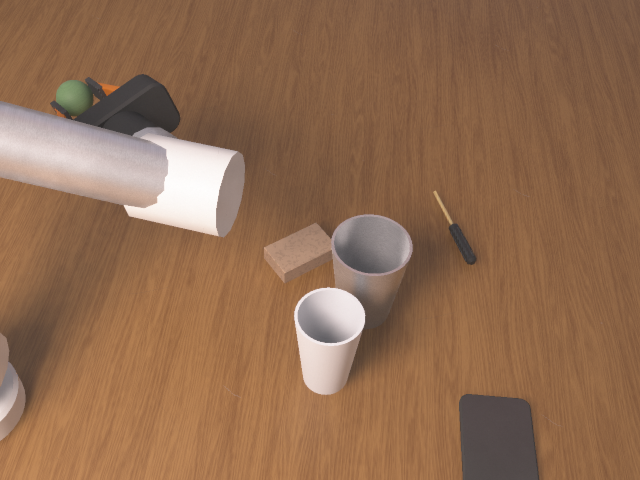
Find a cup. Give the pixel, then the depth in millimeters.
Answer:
(371, 255), 846 millimeters

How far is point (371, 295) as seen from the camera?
78.5cm

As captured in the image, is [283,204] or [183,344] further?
[283,204]

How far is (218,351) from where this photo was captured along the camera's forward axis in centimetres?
82.1

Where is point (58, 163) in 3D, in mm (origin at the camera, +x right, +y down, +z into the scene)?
(-207, -61, 593)

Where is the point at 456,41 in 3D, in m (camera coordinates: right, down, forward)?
(0.224, -0.326, 1.229)

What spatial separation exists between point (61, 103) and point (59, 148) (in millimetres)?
244

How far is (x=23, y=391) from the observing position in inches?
30.24

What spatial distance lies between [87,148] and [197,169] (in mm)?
89

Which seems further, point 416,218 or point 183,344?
point 416,218

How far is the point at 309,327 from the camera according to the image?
77.2 centimetres

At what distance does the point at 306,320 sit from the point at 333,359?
0.183ft

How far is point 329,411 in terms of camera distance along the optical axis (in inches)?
30.61

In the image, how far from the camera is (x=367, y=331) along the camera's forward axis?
2.773ft

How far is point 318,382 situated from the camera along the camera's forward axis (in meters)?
0.769

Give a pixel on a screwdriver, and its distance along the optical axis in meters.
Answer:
[458,236], 0.928 meters

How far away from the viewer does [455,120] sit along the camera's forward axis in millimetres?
1096

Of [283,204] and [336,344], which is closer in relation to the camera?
[336,344]

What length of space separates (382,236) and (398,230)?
0.026m
